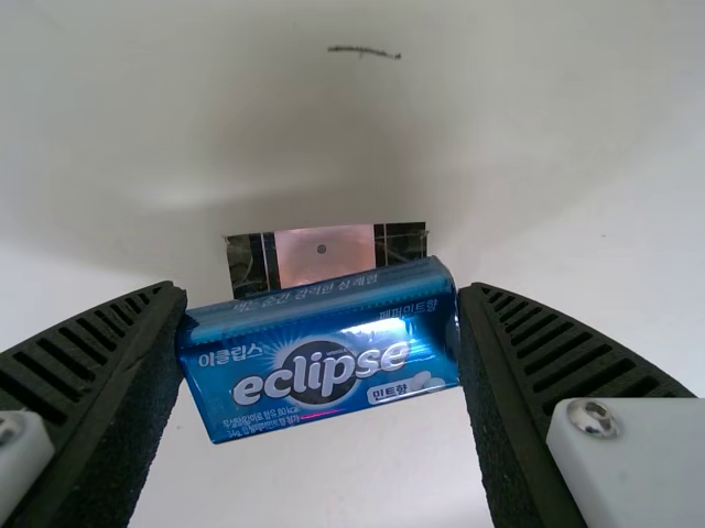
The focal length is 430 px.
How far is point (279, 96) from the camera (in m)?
0.129
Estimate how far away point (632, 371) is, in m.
0.079
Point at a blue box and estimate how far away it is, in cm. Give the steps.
Pixel: (348, 343)
Opposite edges: (187, 380), (456, 318)
Size in the image = √((456 − 187)² + (380 − 318)²) = 276 px
Actual size ≈ 7.4 cm
Depth = focal length × actual size ÷ size in the image = 430 × 7.4 ÷ 276 = 11.5 cm
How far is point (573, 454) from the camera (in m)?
0.062
